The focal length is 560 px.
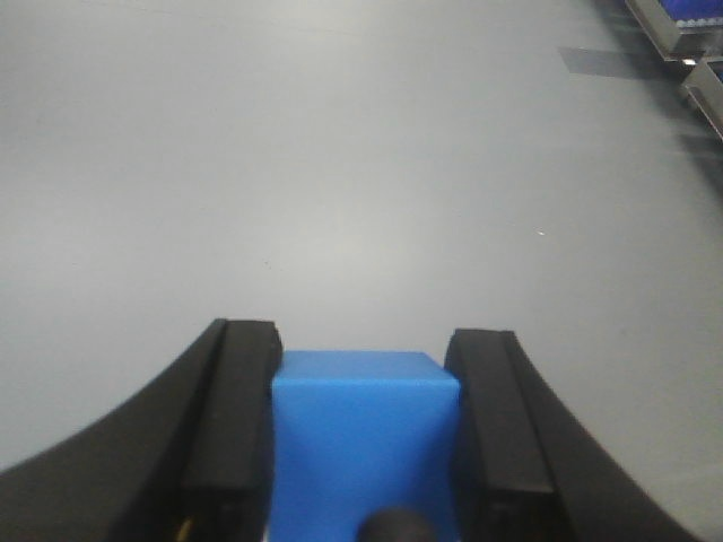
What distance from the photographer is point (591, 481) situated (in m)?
0.077

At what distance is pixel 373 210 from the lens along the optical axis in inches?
55.35

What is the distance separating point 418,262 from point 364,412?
123.5 cm

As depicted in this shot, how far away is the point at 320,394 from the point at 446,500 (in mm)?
32

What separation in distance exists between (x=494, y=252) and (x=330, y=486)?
135.1 centimetres

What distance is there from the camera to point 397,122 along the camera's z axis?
1.629 m

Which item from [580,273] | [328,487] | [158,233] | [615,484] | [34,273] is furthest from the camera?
[580,273]

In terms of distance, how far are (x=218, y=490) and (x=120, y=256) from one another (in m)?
1.261

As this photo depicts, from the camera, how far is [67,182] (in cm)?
132.8

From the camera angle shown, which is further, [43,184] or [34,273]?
[43,184]

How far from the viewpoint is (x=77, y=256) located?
1217 millimetres

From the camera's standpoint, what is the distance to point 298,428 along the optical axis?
10.7cm

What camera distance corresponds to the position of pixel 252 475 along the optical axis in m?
0.081

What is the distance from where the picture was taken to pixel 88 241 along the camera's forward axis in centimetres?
124.9

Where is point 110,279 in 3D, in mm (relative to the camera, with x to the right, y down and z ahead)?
(-512, 70, 1199)

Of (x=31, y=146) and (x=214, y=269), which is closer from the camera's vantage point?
(x=214, y=269)

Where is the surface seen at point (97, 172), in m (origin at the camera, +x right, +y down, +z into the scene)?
(-0.611, -0.181, 1.364)

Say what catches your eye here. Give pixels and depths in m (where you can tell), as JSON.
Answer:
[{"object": "blue block", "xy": [365, 442], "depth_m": 0.109}, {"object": "shelf", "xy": [661, 23]}]
